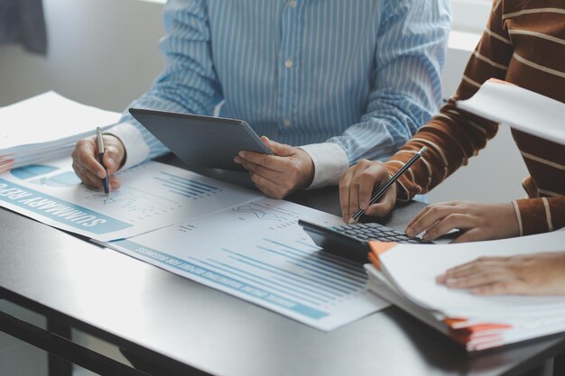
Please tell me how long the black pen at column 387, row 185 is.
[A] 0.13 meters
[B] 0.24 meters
A
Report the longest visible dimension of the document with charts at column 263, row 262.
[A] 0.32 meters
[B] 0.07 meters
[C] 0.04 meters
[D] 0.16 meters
A
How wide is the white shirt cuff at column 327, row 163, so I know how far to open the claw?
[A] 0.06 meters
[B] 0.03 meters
A
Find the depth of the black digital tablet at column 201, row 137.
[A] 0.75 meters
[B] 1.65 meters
B
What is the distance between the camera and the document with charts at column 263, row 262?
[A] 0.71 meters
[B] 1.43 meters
B
